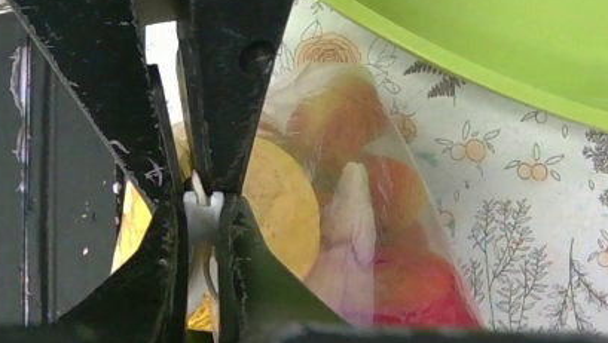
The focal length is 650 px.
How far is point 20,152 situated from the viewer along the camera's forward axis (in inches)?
15.24

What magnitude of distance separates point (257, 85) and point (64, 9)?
0.045 metres

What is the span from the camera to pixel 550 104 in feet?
1.020

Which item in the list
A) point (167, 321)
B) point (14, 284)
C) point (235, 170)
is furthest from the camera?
point (14, 284)

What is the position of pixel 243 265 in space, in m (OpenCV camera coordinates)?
(-0.010, 0.014, 0.100)

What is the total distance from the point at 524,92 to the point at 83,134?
251 millimetres

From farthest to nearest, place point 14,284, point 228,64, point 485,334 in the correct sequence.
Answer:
1. point 14,284
2. point 228,64
3. point 485,334

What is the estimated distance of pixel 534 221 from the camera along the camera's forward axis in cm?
38.8

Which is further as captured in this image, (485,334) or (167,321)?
(167,321)

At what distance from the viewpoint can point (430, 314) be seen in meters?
0.242

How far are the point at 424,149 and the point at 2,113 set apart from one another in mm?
263

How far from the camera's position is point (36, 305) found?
1.257ft

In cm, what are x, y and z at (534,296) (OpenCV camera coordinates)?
(12.6, 6.9, 38.6)

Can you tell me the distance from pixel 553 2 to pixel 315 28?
13.8 centimetres

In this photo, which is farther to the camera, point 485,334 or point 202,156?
point 202,156

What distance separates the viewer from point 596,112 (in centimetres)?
31.1

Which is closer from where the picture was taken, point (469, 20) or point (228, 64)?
point (228, 64)

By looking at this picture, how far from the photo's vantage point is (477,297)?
0.386 m

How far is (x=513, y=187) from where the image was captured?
0.389 m

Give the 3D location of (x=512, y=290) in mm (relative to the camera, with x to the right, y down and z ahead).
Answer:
(114, 66, 386)

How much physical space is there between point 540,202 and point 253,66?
299 millimetres

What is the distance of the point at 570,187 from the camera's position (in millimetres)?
389

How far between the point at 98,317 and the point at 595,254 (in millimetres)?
361
